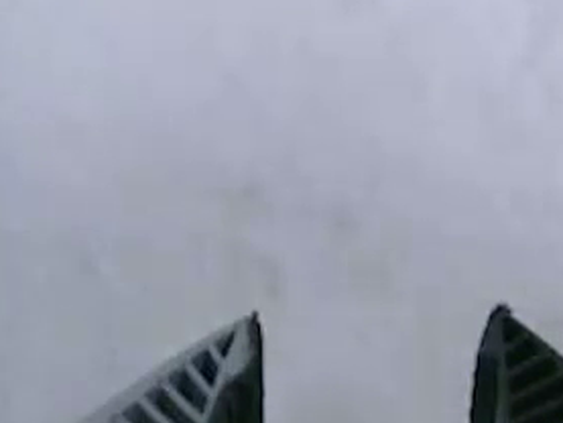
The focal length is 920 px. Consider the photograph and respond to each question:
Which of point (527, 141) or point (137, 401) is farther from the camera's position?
point (527, 141)

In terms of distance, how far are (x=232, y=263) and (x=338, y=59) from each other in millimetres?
39

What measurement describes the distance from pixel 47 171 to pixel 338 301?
0.05m

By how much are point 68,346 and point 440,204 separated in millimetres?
67

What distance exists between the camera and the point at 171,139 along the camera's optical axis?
0.16 m

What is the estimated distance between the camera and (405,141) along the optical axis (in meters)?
0.15

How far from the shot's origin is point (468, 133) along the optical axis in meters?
0.15

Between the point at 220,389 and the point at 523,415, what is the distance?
3.7cm

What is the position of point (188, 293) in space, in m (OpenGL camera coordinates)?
(-0.016, -0.014, -0.157)

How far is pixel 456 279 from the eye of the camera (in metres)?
0.15

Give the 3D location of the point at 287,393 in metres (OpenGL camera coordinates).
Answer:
(0.001, -0.030, -0.156)

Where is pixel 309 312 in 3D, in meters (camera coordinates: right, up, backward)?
(0.005, -0.017, -0.155)

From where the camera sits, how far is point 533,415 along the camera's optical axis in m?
0.11

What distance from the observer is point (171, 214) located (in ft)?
0.52

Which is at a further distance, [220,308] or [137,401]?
[220,308]

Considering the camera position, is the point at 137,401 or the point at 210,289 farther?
the point at 210,289

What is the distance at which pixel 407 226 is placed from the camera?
15.4 cm

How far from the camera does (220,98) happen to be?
0.16m

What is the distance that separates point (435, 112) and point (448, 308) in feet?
0.11

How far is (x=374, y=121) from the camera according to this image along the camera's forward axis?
15.3cm

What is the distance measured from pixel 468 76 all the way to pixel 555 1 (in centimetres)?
1.9
